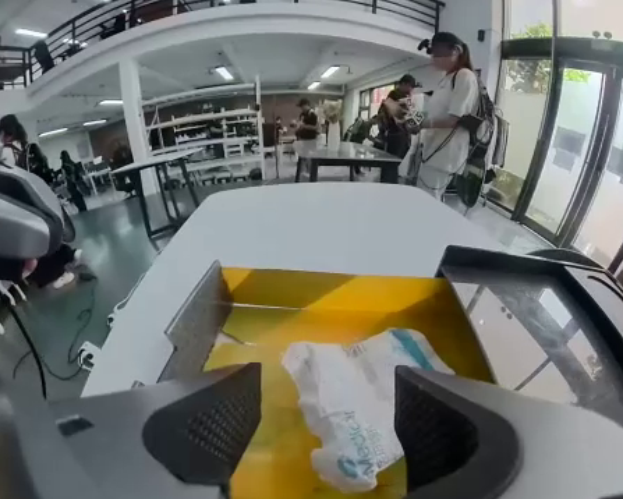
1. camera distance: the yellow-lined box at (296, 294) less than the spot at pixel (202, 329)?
no
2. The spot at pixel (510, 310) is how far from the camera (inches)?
Seen from the camera, the spot at pixel (510, 310) lies at a depth of 4.5 in.
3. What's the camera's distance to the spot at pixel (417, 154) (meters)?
The estimated depth of the spot at pixel (417, 154) from the camera is 3.337 m.
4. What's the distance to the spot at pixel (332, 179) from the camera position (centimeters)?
From where the picture was taken, the spot at pixel (332, 179) is about 364.8 cm away.
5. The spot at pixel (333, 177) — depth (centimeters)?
The estimated depth of the spot at pixel (333, 177) from the camera is 373.0 cm.
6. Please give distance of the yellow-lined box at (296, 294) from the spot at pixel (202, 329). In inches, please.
The vector from the yellow-lined box at (296, 294) to the spot at pixel (202, 329) has a length of 3.3 in.
